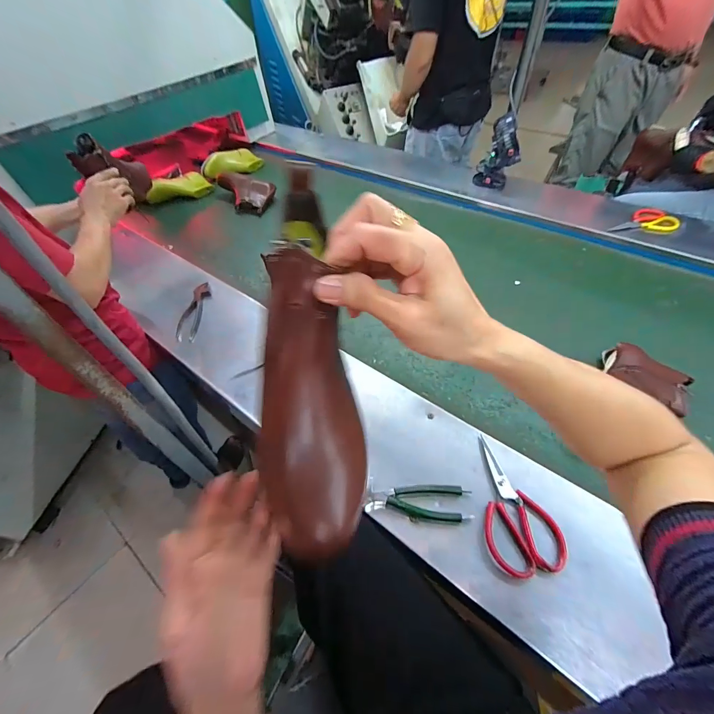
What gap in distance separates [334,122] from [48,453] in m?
1.983

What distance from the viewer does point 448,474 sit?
0.553m

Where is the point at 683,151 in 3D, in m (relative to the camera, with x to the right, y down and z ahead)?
(0.978, -0.616, 1.007)

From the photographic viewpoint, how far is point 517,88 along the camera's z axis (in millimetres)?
1035

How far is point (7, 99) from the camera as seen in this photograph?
0.986 metres

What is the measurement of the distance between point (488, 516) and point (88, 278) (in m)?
0.748

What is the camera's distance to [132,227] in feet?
3.871

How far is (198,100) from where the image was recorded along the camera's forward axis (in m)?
1.380

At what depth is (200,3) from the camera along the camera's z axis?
46.98 inches

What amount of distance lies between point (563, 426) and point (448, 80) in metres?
1.543

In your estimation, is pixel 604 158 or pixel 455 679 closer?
pixel 455 679

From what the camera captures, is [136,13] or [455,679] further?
[136,13]

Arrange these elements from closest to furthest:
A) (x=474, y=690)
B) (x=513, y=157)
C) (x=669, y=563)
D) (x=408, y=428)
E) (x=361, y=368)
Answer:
(x=669, y=563) < (x=474, y=690) < (x=408, y=428) < (x=361, y=368) < (x=513, y=157)

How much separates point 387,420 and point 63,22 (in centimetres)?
152.4

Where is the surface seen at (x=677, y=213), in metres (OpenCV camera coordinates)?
(0.979, -0.438, 1.027)

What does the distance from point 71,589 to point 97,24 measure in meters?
1.879

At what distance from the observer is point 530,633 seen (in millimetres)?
425

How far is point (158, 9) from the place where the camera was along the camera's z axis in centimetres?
114.6

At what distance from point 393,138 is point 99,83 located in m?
1.169

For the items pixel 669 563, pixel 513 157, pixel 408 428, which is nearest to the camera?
pixel 669 563

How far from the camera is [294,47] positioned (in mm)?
1872

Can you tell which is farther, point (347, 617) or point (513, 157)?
point (513, 157)

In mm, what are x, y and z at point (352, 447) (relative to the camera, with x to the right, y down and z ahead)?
(-4, 71, 264)
